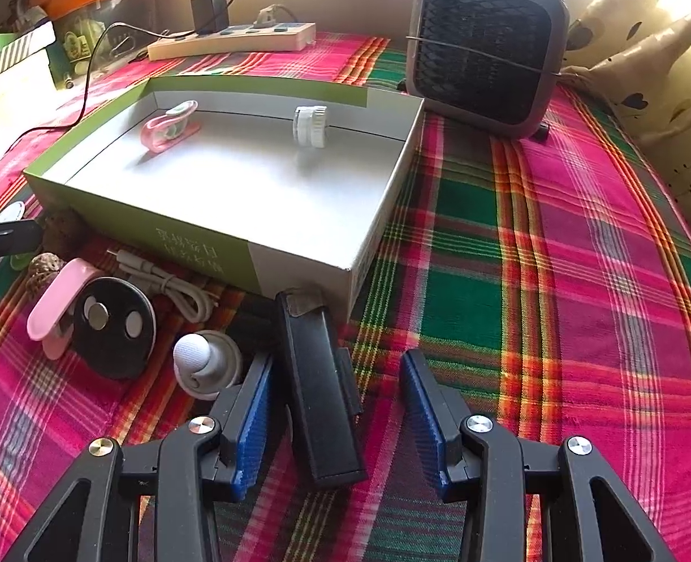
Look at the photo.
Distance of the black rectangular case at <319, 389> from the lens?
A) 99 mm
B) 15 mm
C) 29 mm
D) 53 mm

A

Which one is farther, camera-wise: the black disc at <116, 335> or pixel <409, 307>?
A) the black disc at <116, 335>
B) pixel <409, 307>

B

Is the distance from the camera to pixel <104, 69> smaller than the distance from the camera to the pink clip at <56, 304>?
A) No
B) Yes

A

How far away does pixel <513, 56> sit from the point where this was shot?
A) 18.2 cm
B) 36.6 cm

A

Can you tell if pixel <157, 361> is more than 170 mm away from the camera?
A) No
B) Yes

A

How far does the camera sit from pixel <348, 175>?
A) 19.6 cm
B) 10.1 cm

A

